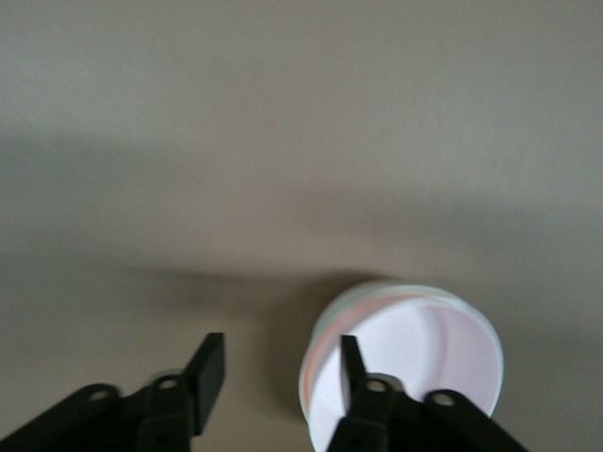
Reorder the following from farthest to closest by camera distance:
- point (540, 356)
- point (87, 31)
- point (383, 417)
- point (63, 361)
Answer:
1. point (540, 356)
2. point (63, 361)
3. point (87, 31)
4. point (383, 417)

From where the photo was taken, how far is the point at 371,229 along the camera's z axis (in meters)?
0.23

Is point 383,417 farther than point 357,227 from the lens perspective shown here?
No

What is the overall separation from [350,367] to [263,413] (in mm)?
154

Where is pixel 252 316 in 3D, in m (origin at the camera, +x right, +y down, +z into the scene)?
(-0.035, 0.057, 0.241)

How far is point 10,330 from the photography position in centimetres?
23.1

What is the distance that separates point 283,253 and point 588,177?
206 mm

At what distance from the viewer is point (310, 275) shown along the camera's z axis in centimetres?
23.8

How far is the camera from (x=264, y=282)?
0.24 m

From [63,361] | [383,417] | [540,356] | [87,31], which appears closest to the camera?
[383,417]

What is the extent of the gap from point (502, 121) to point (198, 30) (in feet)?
0.63

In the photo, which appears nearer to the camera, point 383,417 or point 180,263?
point 383,417

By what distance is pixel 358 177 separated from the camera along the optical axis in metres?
0.23

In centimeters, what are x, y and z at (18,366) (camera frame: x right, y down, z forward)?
(-18.6, 8.9, 23.6)

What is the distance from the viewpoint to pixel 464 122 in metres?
0.23

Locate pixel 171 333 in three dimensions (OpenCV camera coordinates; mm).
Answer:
(-88, 68, 239)

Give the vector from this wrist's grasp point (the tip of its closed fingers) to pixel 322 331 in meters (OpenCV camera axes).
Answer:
(0.020, -0.009, 0.025)

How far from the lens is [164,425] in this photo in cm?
8.9

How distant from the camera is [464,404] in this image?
10.5 centimetres

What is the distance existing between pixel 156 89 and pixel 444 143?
176 mm

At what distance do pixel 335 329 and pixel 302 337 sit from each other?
0.219 ft

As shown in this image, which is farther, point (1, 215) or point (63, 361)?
point (63, 361)

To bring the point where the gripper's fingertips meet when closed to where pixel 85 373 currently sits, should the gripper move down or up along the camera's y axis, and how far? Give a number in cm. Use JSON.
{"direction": "down", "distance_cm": 3.3}

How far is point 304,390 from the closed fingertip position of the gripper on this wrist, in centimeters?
3.0

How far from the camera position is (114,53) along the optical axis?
204 millimetres

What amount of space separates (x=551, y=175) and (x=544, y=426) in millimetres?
187

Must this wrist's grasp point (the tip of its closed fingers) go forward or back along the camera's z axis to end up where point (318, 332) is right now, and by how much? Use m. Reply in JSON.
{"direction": "forward", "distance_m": 0.032}
